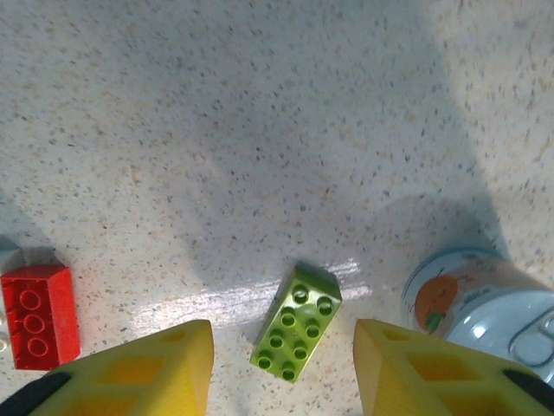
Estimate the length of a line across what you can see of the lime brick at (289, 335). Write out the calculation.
True size ≈ 7.1 cm
Edges: (271, 373), (323, 269)
Size in pixels = √((323 − 271)² + (373 − 269)²) = 116 px
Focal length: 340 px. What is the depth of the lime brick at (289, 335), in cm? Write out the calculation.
Distance from the camera = focal length × true size / size in pixels = 340 × 7.1 / 116 = 20.8 cm
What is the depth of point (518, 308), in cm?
14.7
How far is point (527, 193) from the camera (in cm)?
19.5
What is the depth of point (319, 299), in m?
0.19
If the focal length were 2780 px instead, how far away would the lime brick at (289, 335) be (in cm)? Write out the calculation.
Distance from the camera = focal length × true size / size in pixels = 2780 × 7.1 / 116 = 170.2 cm
